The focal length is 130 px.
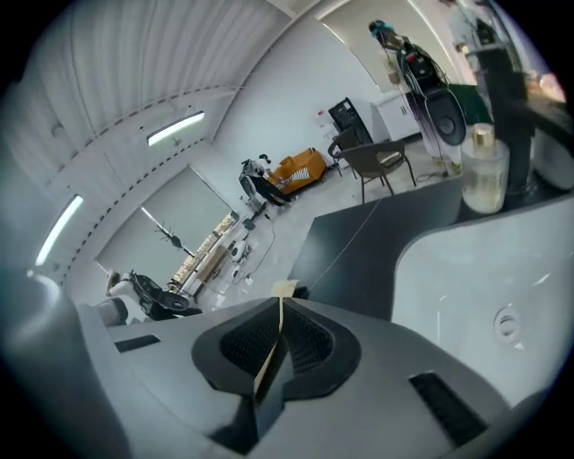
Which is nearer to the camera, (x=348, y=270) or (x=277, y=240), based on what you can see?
(x=348, y=270)

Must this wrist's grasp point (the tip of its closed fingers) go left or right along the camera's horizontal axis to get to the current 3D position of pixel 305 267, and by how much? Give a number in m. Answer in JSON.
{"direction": "right", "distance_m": 0.047}

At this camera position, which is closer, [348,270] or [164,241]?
[348,270]

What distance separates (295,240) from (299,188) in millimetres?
1863

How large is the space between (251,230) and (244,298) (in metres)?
2.016

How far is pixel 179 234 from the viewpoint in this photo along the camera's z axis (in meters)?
2.955

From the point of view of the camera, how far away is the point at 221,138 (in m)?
3.260

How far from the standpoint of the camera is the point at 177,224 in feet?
9.592

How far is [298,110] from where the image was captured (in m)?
2.151

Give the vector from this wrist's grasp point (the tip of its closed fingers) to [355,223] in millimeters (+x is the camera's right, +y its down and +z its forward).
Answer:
(147, -67, 145)

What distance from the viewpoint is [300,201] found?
8.693 ft

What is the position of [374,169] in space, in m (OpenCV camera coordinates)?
(0.720, -0.489, 0.923)

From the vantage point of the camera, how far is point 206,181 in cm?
340.6

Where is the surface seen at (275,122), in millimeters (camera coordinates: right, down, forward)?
(-197, -2348, 2481)

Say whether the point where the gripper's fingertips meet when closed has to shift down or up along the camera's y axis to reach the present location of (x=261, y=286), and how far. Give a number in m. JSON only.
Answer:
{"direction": "down", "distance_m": 0.645}

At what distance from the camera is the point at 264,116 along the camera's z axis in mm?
2446

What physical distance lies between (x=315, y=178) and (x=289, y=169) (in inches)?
32.36

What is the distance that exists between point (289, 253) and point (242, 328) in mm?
1665

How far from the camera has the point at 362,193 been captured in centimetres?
120.3

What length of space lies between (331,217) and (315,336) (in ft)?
0.894

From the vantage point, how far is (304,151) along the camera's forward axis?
267.4 centimetres

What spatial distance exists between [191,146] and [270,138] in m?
2.369

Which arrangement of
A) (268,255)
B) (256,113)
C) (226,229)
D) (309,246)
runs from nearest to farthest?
(309,246) < (268,255) < (256,113) < (226,229)

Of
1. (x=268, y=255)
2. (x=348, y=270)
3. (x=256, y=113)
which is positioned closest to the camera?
(x=348, y=270)

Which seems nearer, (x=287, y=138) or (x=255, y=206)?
(x=287, y=138)

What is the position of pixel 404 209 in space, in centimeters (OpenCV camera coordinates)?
(20.7, -3.7, 18.8)

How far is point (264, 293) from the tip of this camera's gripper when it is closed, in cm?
155.6
